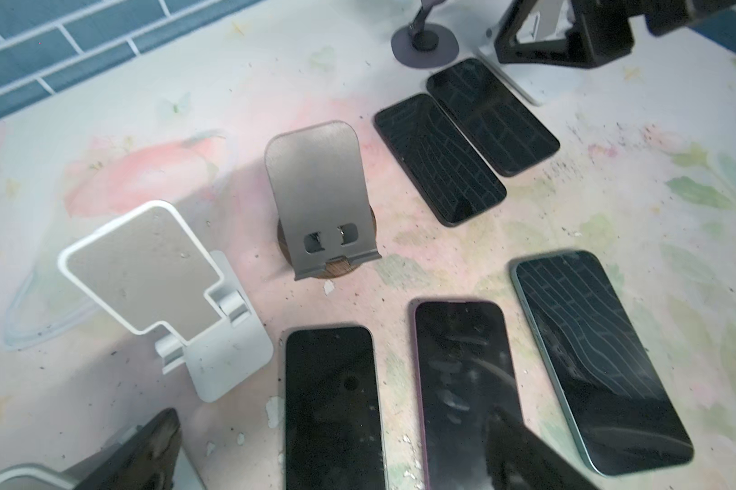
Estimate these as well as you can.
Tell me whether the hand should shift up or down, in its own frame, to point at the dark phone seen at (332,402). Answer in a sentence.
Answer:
In the gripper's frame, pointing straight at the dark phone seen at (332,402) requires the gripper to move down.
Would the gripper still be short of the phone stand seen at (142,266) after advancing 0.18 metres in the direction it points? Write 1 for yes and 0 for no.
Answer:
0
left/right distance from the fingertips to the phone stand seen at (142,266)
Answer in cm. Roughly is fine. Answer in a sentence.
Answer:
The left/right gap between the gripper fingers and the phone stand seen at (142,266) measures 11 centimetres to the left.
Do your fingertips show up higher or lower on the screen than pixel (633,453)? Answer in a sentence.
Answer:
The fingertips are higher in the photo.
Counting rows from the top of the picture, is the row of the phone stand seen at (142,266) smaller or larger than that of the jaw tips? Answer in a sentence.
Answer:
The row number is smaller for the phone stand seen at (142,266).
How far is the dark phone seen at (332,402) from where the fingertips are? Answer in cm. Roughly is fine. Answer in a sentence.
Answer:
The straight-line distance between the gripper tips and the dark phone seen at (332,402) is 15 centimetres.
